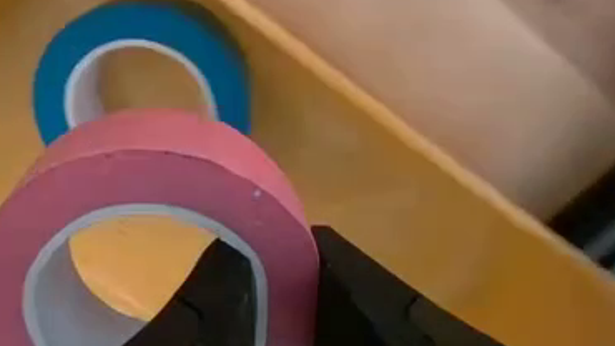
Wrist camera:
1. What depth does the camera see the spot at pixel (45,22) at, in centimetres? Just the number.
16.3
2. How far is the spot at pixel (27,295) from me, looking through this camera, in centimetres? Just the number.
8.9
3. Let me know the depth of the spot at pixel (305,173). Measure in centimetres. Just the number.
18.8
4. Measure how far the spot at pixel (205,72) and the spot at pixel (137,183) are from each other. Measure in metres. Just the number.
0.068
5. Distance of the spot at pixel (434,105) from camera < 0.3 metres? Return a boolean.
True
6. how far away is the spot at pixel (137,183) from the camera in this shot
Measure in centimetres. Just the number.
8.6
